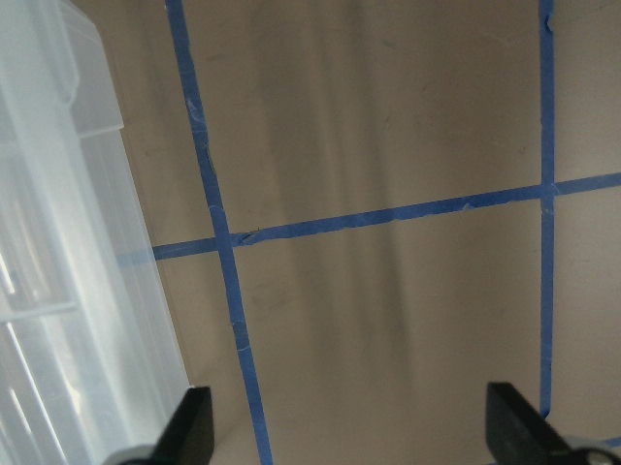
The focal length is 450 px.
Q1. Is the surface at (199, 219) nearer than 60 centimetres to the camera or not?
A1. yes

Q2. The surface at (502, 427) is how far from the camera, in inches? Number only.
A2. 5

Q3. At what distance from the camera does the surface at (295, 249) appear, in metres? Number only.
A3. 0.32

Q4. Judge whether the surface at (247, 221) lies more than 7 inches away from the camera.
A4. yes

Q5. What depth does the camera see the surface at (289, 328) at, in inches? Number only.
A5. 13

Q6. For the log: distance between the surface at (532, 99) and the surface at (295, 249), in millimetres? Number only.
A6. 195

